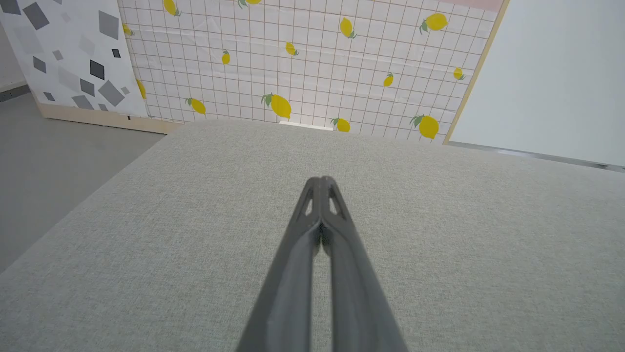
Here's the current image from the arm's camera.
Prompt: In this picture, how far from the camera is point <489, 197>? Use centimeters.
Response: Somewhere near 31.3 cm.

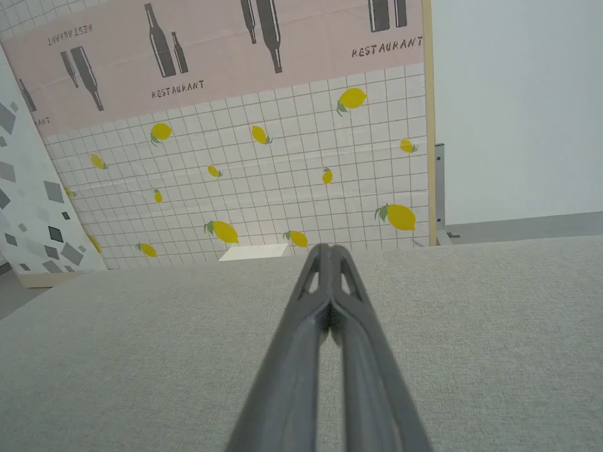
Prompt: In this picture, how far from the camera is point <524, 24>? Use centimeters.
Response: Somewhere near 79.8 cm.

